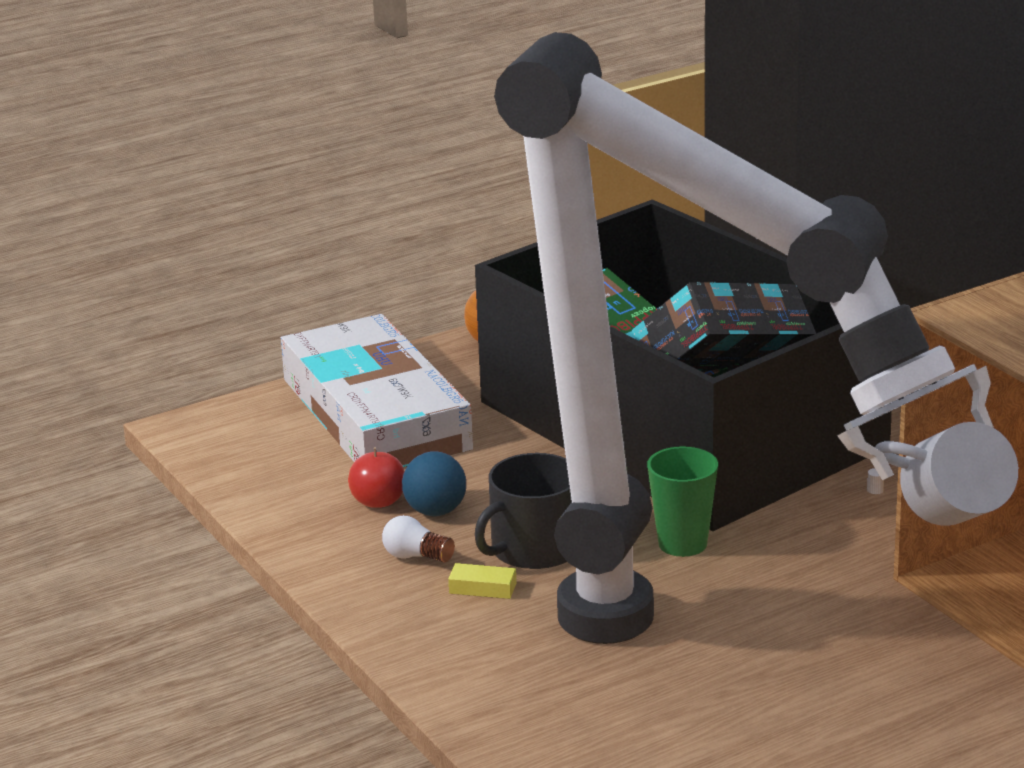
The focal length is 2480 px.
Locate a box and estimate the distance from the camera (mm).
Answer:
(726, 323), 2538 mm

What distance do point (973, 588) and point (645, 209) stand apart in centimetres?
65.9

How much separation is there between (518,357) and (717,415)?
0.313 m

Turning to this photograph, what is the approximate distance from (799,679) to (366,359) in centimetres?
71.0

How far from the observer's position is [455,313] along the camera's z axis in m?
4.666

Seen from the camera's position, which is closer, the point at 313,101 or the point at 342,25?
the point at 313,101

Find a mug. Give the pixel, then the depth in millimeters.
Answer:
(955, 472), 2123 millimeters

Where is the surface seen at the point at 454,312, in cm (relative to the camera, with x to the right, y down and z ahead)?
(-10.8, -13.5, 467.0)

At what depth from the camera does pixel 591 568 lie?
231.6 cm

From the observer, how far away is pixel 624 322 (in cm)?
266.7

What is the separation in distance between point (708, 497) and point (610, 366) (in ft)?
0.856

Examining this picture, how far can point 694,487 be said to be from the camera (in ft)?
7.986

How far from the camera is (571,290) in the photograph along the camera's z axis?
2.203 meters

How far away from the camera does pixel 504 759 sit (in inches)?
86.25

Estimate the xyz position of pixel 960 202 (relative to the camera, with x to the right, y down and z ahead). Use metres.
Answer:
(0.520, -0.210, 2.875)

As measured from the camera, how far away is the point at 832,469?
8.570 feet

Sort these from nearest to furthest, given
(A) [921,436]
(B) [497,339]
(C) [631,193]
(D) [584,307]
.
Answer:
(D) [584,307]
(A) [921,436]
(B) [497,339]
(C) [631,193]

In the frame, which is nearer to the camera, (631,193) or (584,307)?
(584,307)

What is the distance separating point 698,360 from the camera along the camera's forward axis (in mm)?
2574
